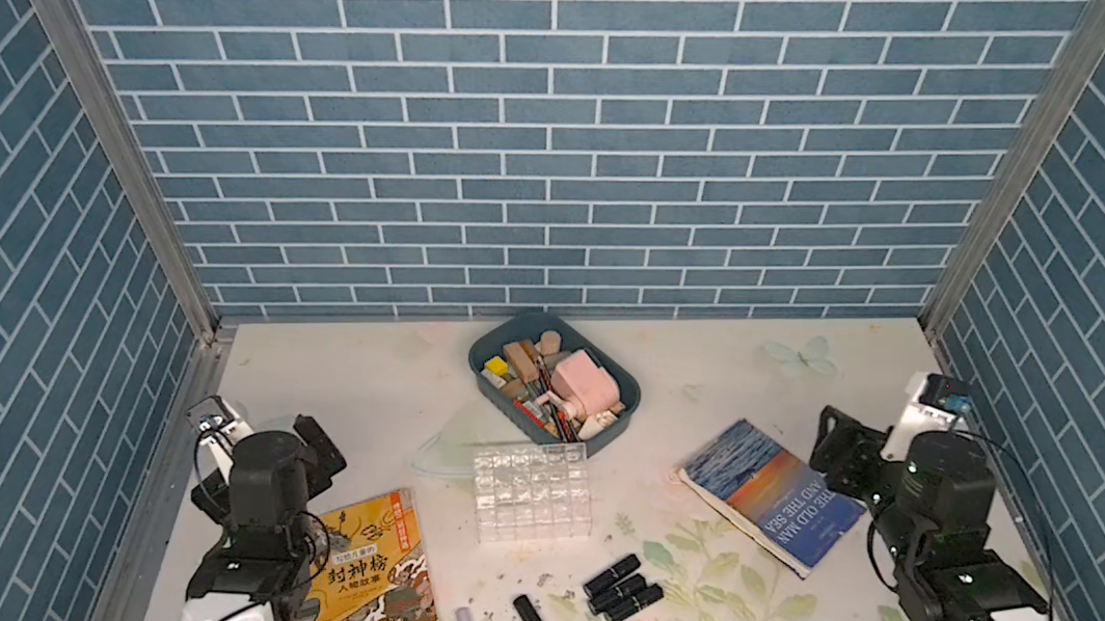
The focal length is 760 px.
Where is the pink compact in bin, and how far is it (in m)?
(577, 378), 1.068 m
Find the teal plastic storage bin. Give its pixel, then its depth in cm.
(544, 374), 111.7 cm
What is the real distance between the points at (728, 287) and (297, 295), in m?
0.694
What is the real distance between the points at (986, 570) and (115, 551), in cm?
101.5
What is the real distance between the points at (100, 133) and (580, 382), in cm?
70.1
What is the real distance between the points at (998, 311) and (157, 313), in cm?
123.4
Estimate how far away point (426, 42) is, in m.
0.917
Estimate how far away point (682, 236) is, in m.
1.146
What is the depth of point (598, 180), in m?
1.069
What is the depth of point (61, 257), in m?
0.901
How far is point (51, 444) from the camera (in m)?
0.875
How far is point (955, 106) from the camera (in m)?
0.992
